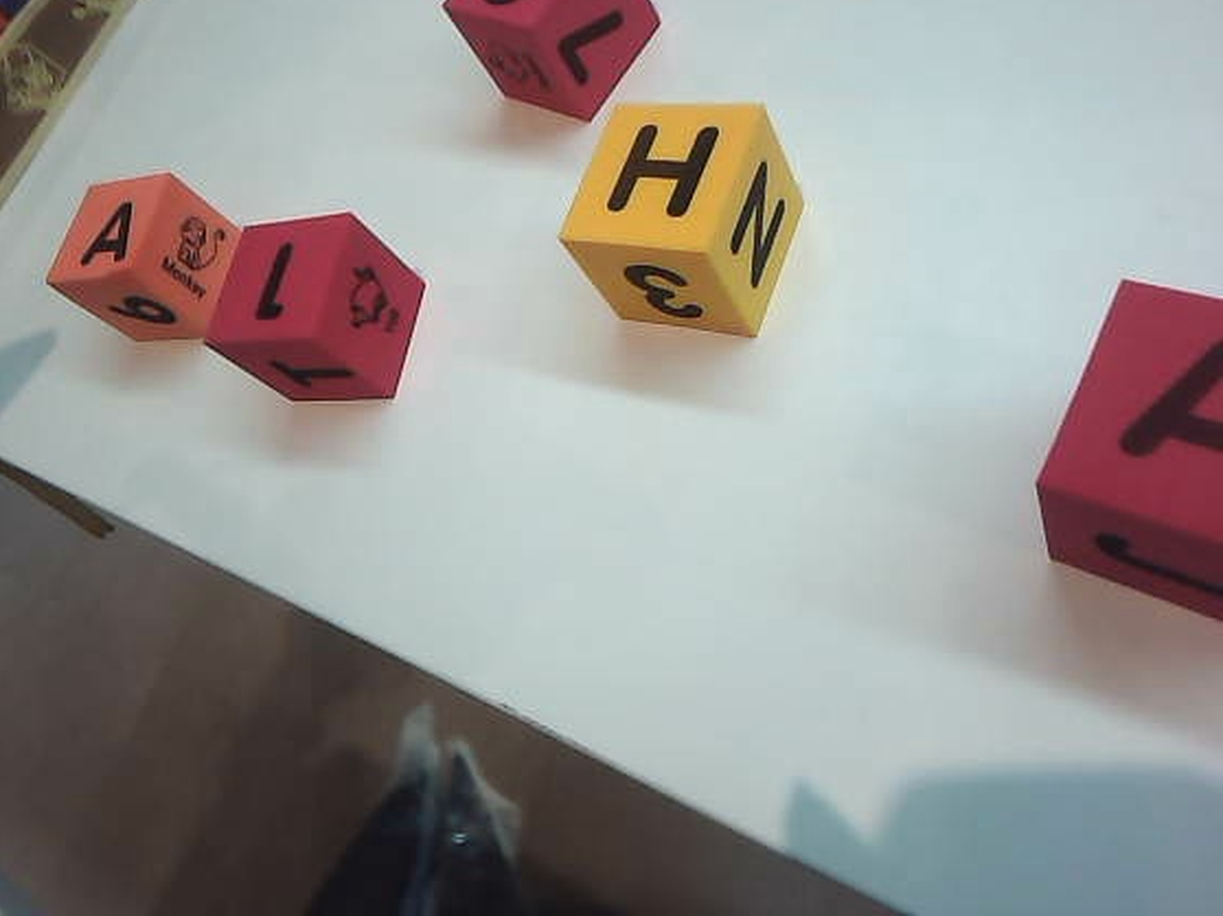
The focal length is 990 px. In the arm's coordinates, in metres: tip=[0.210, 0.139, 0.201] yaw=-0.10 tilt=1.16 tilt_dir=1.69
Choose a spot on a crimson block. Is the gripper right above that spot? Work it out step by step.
Crimson block: pixel (1132, 472)
Where the gripper would land: below the image
Offset right in the image ~ 0.078 m
Offset up in the image ~ 0.075 m
Image right, in the arm's axes = (cos(yaw), sin(yaw)) = (cos(-0.10), sin(-0.10)) = (0.995, -0.100)
Image up, in the arm's axes = (-sin(yaw), cos(yaw)) = (0.100, 0.995)
Move = offset right * image right + offset up * image up = 0.078 * (0.995, -0.100) + 0.075 * (0.100, 0.995) = (0.085, 0.067) m
Goal = tip + move = (0.210, 0.139) + (0.085, 0.067) = (0.295, 0.206) m
Distance to move = sqrt(0.085**2 + 0.067**2) = 0.108 m
Lined up (within 0.02 m)? 0.108 >= 0.02, so no
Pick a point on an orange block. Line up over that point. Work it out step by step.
Orange block: pixel (143, 257)
Where the gripper would land: below the image
Offset right in the image ~ -0.232 m
Offset up in the image ~ 0.236 m
Image right, in the arm's axes = (cos(yaw), sin(yaw)) = (cos(-0.10), sin(-0.10)) = (0.995, -0.100)
Image up, in the arm's axes = (-sin(yaw), cos(yaw)) = (0.100, 0.995)
Move = offset right * image right + offset up * image up = -0.232 * (0.995, -0.100) + 0.236 * (0.100, 0.995) = (-0.207, 0.258) m
Goal = tip + move = (0.210, 0.139) + (-0.207, 0.258) = (0.003, 0.397) m
Distance to move = sqrt((-0.207)**2 + 0.258**2) = 0.331 m
Lined up before the move (within 0.02 m)? 0.331 >= 0.02, so no
